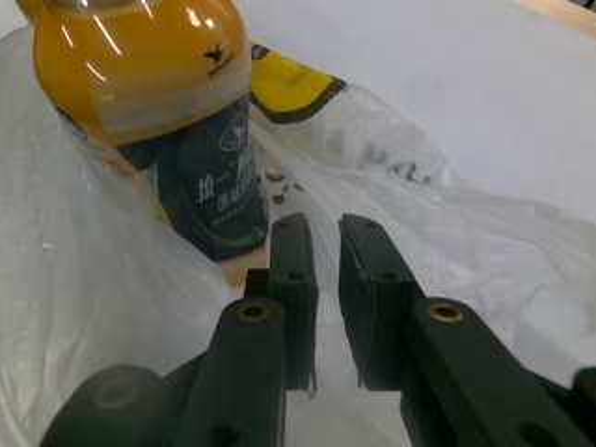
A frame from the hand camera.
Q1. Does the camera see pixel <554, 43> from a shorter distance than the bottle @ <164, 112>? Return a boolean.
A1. false

